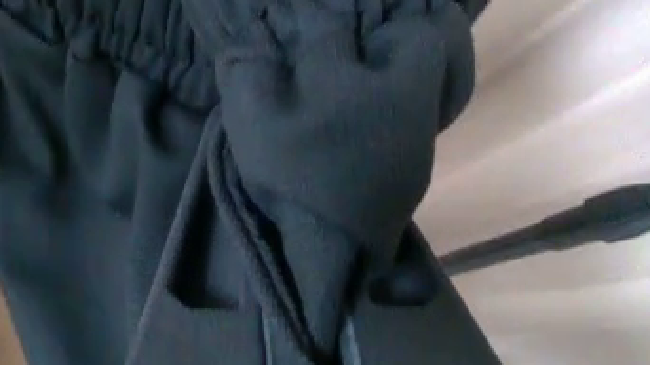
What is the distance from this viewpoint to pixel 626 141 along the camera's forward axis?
0.80 meters

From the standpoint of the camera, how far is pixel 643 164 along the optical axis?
792 millimetres

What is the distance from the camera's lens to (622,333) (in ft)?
3.14

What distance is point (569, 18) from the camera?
29.92 inches

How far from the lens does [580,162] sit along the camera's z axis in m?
0.88
